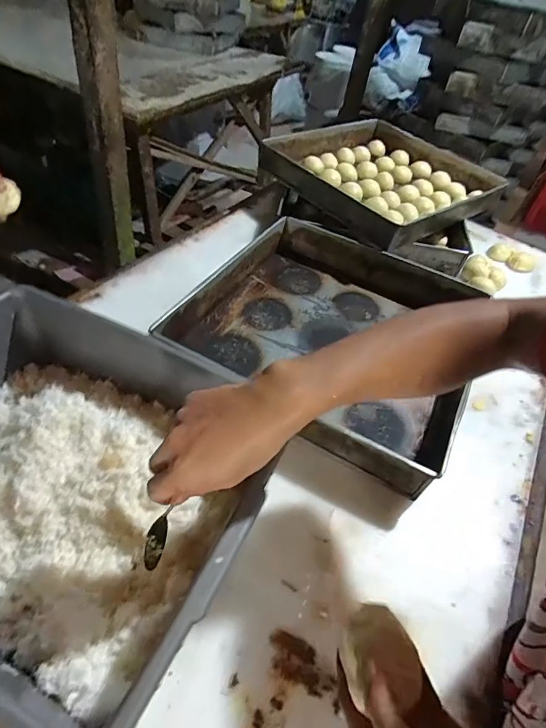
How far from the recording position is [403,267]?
74.2 centimetres

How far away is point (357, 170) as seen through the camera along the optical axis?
0.974 meters

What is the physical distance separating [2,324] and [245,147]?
215.3 centimetres

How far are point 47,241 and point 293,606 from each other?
219.4 centimetres

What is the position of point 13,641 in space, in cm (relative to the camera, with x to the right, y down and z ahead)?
(-21.8, 23.4, 34.9)

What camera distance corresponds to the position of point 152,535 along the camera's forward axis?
13.26 inches

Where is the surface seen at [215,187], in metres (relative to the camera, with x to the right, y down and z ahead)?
(-0.281, -0.866, 2.031)

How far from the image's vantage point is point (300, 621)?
40.4 cm

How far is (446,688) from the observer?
38.7 cm

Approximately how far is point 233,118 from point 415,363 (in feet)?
7.342

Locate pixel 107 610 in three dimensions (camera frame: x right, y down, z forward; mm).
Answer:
(-145, 216, 362)

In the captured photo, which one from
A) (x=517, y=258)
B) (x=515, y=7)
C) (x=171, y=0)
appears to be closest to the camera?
(x=517, y=258)

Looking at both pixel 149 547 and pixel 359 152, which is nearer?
pixel 149 547

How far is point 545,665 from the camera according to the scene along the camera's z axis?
1.088 feet

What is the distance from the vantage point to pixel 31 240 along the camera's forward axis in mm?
2044

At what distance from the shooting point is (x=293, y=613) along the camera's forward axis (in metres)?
0.408

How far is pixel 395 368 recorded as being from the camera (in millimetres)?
320

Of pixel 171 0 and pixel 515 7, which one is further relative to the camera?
pixel 171 0

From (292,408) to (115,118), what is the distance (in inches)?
55.45

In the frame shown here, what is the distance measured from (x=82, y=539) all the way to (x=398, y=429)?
16.03 inches

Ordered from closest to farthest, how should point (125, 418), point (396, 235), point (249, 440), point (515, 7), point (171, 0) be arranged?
point (249, 440) < point (125, 418) < point (396, 235) < point (515, 7) < point (171, 0)

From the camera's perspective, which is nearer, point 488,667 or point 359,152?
point 488,667

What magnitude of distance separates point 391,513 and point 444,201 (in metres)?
0.697
